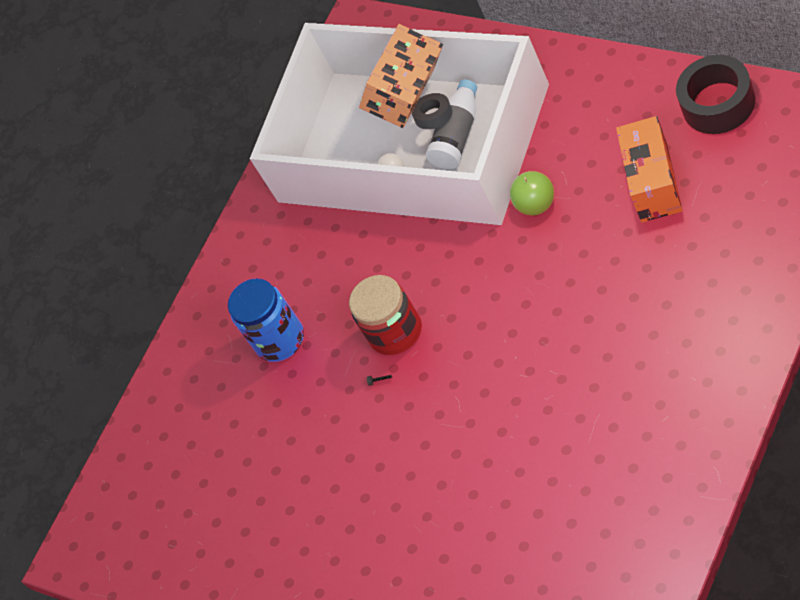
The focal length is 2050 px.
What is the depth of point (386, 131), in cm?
321.9
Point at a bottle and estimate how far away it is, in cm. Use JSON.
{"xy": [454, 129], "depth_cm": 311.6}
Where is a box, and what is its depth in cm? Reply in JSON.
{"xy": [400, 76], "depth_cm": 307.4}
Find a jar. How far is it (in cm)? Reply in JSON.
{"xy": [265, 319], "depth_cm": 296.8}
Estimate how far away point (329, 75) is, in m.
3.30
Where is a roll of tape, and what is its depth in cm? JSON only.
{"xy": [707, 77], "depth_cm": 305.3}
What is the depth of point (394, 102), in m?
3.06
